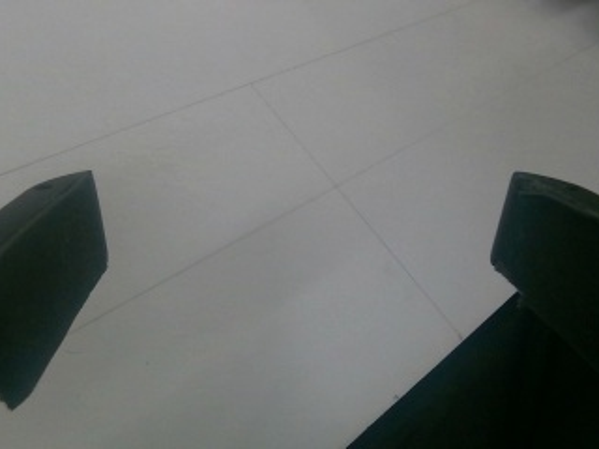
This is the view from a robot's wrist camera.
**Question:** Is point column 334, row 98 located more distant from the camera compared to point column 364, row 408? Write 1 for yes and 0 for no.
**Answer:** 1

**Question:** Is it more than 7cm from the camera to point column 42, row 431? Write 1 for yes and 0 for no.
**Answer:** 1

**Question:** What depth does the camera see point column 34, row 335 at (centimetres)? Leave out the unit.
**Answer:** 6.6

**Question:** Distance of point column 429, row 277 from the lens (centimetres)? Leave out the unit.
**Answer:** 23.0

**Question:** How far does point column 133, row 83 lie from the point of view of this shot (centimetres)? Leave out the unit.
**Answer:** 24.5

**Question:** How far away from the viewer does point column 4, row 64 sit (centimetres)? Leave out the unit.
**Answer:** 22.9

